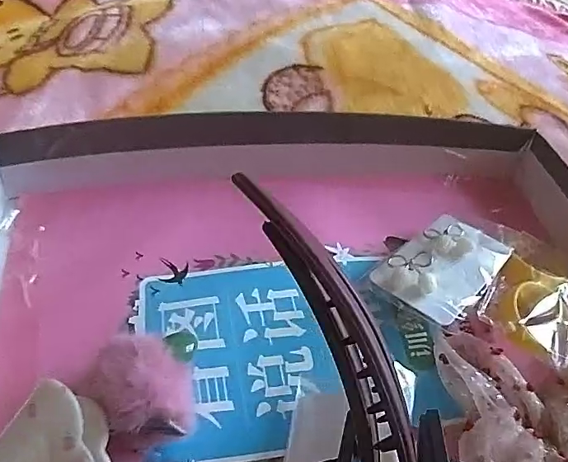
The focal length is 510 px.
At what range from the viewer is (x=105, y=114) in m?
0.295

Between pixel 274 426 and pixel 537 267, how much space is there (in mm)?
143

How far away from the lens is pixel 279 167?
0.258 meters

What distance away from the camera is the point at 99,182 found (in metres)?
0.241

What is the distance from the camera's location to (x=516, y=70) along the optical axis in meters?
0.425

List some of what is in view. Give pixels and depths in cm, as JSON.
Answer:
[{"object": "pink pompom", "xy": [143, 387], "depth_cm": 14.0}, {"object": "blue card", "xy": [234, 358], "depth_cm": 18.5}, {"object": "earring card", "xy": [433, 268], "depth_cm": 20.8}, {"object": "yellow packet", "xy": [535, 295], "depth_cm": 20.1}, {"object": "dark curved hair clip", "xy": [345, 349], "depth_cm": 10.0}, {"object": "pink blanket", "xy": [473, 21], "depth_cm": 51.0}]

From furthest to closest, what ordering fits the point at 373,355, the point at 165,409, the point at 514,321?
the point at 514,321
the point at 165,409
the point at 373,355

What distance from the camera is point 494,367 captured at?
17.2cm

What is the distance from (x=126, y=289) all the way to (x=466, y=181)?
0.633 ft

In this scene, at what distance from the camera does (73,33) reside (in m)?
0.373

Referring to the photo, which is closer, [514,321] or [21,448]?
[21,448]

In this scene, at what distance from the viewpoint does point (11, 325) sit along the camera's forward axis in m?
0.188

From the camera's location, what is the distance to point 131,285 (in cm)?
20.7

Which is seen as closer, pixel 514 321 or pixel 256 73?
pixel 514 321

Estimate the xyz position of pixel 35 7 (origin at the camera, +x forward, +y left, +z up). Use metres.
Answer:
(0.408, 0.242, 0.214)

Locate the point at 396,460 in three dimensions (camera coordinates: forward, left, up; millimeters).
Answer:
(94, -22, -46)

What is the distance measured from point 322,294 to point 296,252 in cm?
1.1

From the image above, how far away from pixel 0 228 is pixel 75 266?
2.02 inches
